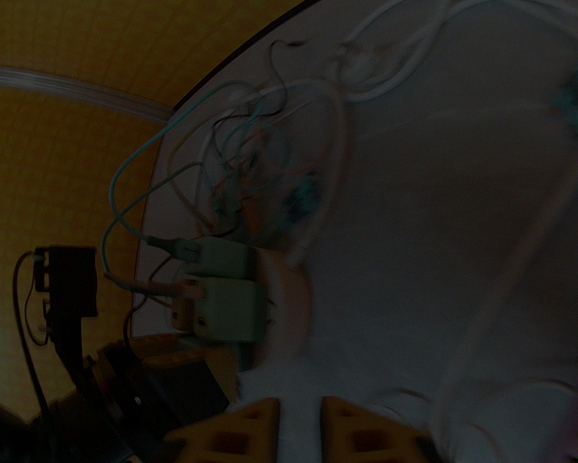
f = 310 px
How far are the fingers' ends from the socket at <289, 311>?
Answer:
112 millimeters
